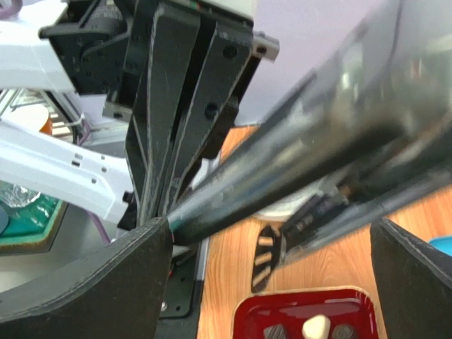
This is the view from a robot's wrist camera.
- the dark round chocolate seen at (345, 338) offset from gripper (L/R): 8.2 cm to the right.
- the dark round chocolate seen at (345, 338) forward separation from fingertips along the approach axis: 6.9 cm.
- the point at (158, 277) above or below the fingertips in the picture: Below.
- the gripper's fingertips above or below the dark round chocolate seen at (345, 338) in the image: Above.
